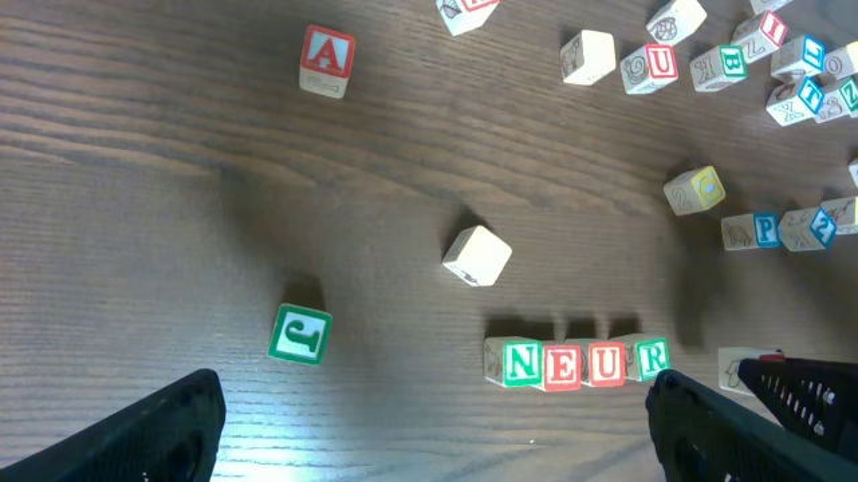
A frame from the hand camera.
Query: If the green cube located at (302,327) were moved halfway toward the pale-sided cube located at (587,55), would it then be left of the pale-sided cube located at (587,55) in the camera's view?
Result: yes
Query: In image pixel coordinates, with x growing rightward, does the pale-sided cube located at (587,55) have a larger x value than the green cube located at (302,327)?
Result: yes
